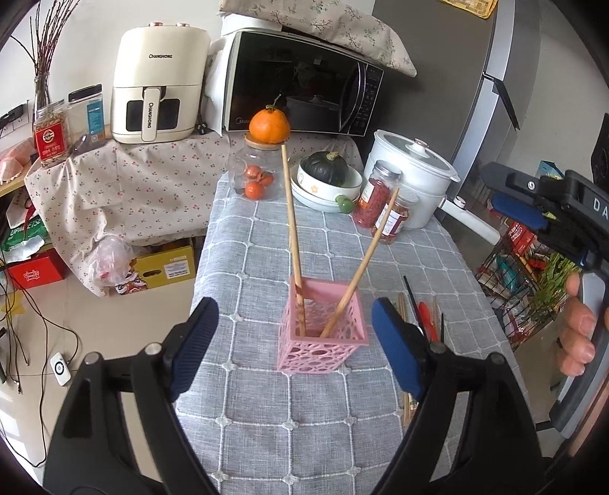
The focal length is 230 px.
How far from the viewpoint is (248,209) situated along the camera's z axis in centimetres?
46.0

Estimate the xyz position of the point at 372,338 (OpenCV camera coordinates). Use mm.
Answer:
(111, 141, 301)

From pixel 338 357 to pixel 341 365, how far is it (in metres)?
0.061

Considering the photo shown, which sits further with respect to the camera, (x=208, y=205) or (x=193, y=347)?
(x=208, y=205)

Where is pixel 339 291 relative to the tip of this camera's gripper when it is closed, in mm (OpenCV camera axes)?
(49, 22, 115)

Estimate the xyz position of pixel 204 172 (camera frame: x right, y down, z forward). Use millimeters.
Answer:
(-229, -170, 549)

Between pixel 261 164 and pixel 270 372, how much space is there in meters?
0.377

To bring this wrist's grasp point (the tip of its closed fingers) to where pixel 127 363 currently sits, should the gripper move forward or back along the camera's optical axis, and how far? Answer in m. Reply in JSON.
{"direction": "back", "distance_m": 0.070}

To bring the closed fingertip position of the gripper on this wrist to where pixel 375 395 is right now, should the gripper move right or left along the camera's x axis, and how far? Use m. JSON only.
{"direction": "right", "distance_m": 0.103}

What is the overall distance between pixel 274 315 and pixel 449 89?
2.642ft

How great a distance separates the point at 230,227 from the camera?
409 millimetres

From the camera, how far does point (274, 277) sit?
35.0 cm

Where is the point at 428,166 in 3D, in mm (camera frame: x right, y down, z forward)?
(276, -150, 407)

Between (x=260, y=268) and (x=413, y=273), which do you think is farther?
(x=413, y=273)

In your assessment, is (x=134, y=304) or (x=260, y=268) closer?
(x=260, y=268)

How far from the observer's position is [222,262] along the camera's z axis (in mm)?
348

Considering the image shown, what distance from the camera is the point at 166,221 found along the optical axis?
0.535 metres

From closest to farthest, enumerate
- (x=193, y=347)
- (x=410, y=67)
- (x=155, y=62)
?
(x=193, y=347), (x=155, y=62), (x=410, y=67)

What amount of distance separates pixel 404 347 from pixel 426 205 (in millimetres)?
491

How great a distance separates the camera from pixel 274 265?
367mm

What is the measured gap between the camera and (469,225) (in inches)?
18.55

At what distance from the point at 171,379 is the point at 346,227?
45.6 cm

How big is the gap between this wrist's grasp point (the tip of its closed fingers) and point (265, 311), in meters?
0.189

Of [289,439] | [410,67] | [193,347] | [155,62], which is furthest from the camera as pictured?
[410,67]

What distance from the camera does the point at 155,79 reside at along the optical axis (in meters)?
0.336

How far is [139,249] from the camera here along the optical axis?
511 mm

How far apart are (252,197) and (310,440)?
1.440ft
